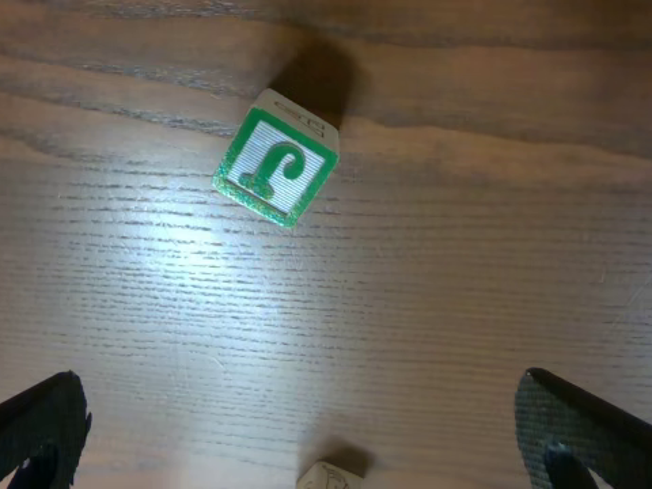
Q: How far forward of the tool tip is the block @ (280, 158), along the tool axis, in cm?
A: 5.8
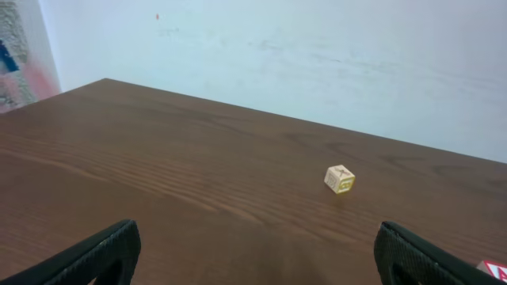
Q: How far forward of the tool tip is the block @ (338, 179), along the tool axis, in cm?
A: 24.8
